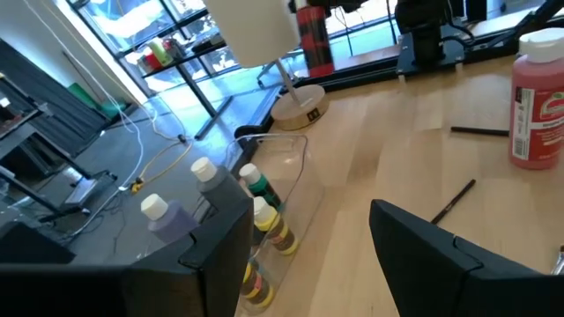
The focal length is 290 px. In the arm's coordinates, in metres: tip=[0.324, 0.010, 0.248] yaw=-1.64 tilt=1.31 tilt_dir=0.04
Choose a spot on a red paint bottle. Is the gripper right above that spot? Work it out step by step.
Red paint bottle: at (538, 92)
Spot straight below the gripper: below the image
Gap right in the image ≈ 0.216 m
Gap up in the image ≈ 0.196 m
Image right, in the arm's axes = (cos(yaw), sin(yaw)) = (cos(-1.64), sin(-1.64)) = (-0.069, -0.998)
Image up, in the arm's axes = (-sin(yaw), cos(yaw)) = (0.998, -0.069)
Move = gap right × image right + gap up × image up = 0.216 × (-0.069, -0.998) + 0.196 × (0.998, -0.069) = (0.181, -0.229) m
Target = tip + move = (0.324, 0.010) + (0.181, -0.229) = (0.505, -0.219) m
Length of the move = √(0.181² + (-0.229)²) = 0.292 m
Lined up (within 0.02 m)? 0.292 ≥ 0.02, so no
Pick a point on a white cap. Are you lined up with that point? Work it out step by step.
White cap: at (541, 43)
Spot straight below the gripper: below the image
Gap right in the image ≈ 0.221 m
Gap up in the image ≈ 0.206 m
Image right, in the arm's axes = (cos(yaw), sin(yaw)) = (cos(-1.64), sin(-1.64)) = (-0.069, -0.998)
Image up, in the arm's axes = (-sin(yaw), cos(yaw)) = (0.998, -0.069)
Move = gap right × image right + gap up × image up = 0.221 × (-0.069, -0.998) + 0.206 × (0.998, -0.069) = (0.190, -0.235) m
Target = tip + move = (0.324, 0.010) + (0.190, -0.235) = (0.514, -0.225) m
Length of the move = √(0.190² + (-0.235)²) = 0.302 m
Lined up (within 0.02 m)? 0.302 ≥ 0.02, so no
